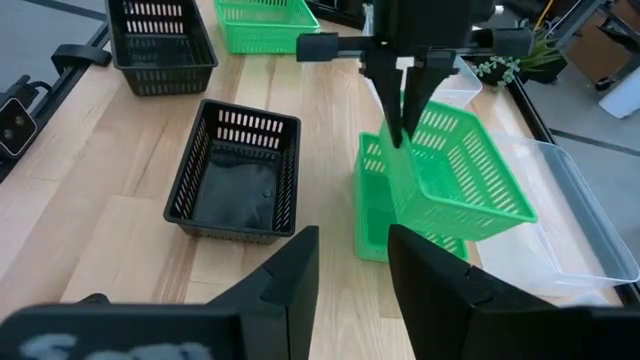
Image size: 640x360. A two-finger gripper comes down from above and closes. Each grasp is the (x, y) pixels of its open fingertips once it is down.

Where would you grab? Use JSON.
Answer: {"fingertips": [[274, 182], [302, 187]]}

